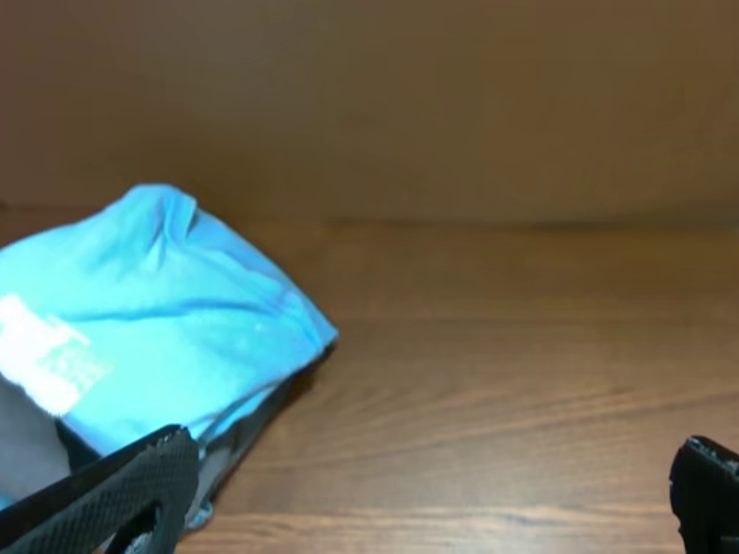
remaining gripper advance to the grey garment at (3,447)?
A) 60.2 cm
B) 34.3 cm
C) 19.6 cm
C)
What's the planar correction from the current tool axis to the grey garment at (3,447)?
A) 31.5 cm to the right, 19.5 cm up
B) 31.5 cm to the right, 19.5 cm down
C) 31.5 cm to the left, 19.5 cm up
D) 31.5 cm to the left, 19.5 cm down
D)
